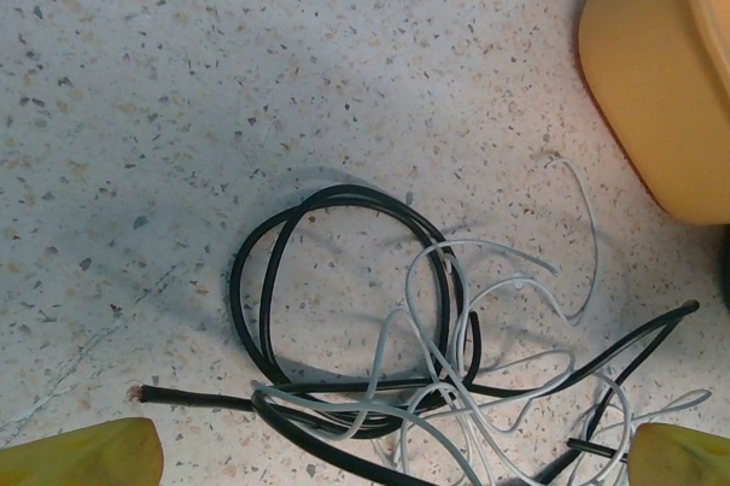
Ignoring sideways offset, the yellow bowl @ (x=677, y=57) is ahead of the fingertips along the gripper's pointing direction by 143 mm.
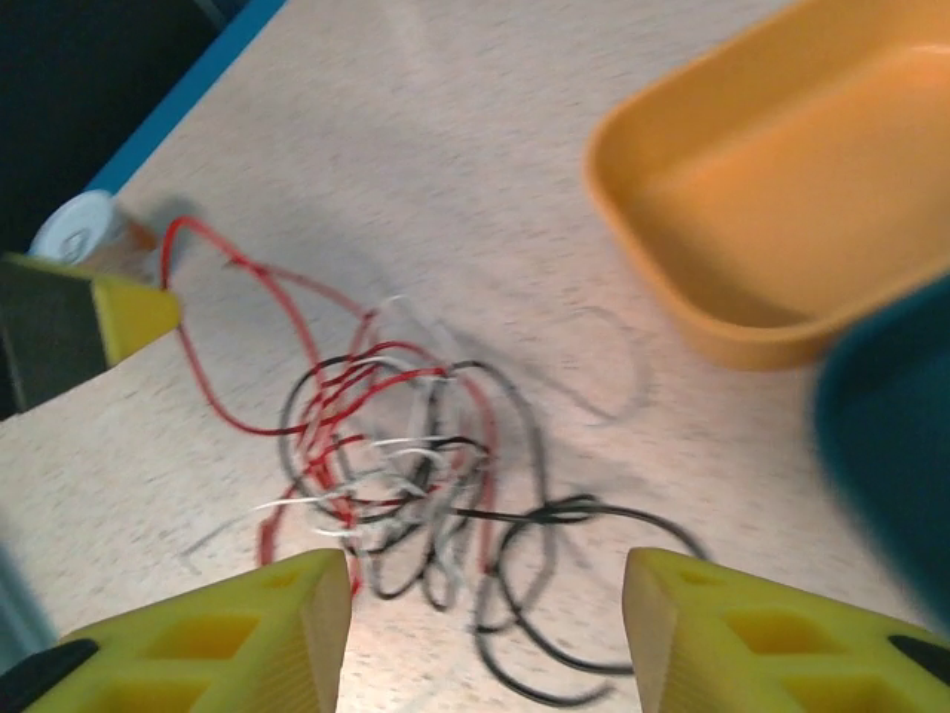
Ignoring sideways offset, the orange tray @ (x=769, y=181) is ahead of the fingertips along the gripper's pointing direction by 275 mm.
